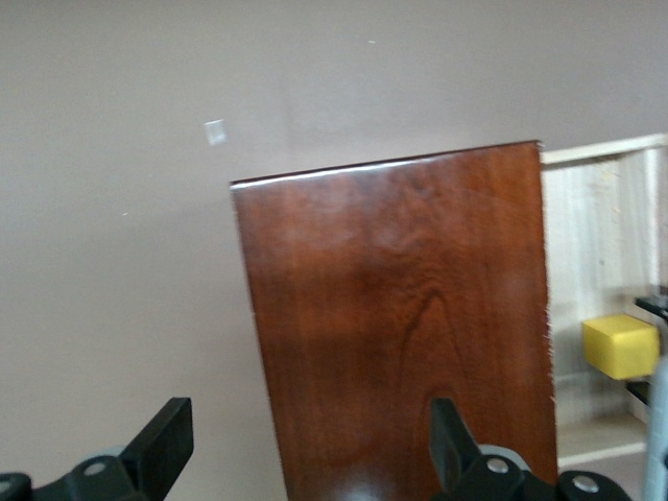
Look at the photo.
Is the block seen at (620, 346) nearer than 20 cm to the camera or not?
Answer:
no
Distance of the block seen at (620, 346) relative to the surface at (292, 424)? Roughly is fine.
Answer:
around 33 cm
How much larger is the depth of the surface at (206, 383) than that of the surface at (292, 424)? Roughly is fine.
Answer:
around 21 cm
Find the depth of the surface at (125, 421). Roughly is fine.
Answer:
around 58 cm
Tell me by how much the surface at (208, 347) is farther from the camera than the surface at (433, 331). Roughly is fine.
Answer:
around 22 cm
